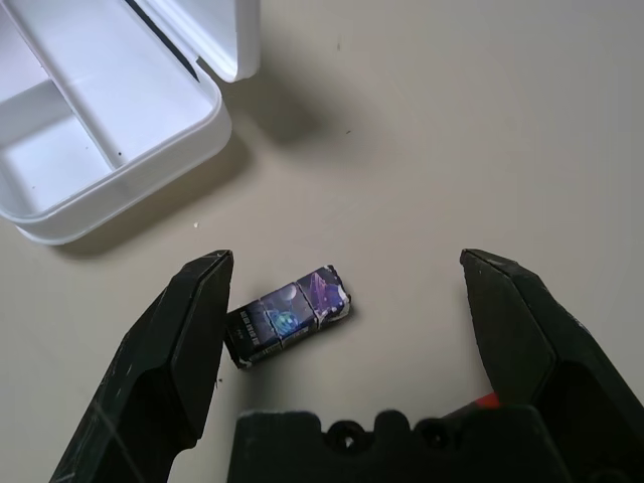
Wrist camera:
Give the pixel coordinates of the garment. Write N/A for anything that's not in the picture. N/A
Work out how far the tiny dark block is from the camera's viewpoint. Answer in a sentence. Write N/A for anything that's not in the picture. From where the picture was taken, the tiny dark block is about 0.122m away.
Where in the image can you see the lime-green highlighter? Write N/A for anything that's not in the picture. N/A
